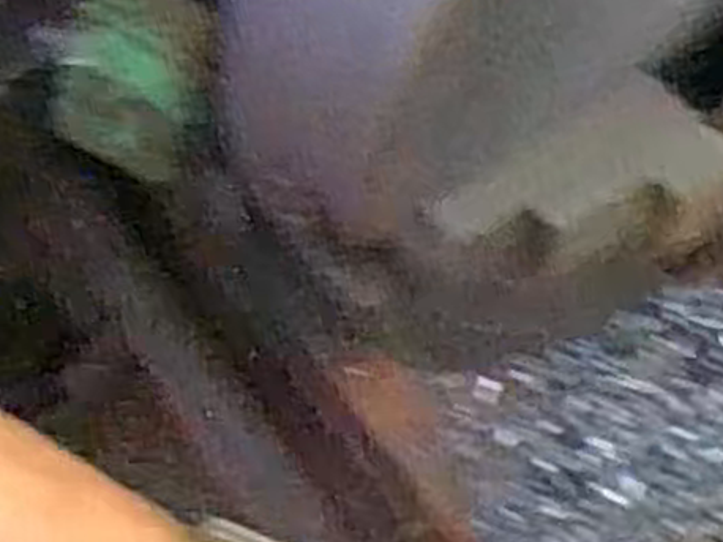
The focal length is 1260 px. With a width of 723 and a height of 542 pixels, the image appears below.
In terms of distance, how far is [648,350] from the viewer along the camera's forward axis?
2.877 ft

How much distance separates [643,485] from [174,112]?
0.379m

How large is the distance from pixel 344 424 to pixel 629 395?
191 millimetres

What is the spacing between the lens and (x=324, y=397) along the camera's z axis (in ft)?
2.836

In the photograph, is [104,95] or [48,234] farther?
[48,234]

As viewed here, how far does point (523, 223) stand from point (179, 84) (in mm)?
231

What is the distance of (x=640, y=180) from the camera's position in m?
0.526

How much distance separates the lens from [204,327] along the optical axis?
880 millimetres

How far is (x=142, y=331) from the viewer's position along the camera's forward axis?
2.918 feet

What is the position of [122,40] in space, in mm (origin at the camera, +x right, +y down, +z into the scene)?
(-128, -124, 669)

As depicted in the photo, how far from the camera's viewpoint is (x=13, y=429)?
0.428m

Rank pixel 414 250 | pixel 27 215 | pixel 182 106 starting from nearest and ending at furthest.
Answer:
pixel 414 250 < pixel 182 106 < pixel 27 215

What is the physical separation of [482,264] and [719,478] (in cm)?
36.6

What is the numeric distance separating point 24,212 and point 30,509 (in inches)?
20.22

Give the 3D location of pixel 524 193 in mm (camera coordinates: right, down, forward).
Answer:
(67, -32, 517)

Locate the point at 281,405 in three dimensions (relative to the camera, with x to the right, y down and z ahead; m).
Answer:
(-0.055, 0.093, 0.872)

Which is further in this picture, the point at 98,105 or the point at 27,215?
the point at 27,215

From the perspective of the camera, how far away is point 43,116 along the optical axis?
706 millimetres

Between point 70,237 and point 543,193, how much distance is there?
461 mm

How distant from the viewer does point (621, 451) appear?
82.0 centimetres

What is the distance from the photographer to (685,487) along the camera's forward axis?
0.812 m

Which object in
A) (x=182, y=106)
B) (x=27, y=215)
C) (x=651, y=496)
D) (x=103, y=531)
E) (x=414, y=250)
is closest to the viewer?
(x=103, y=531)
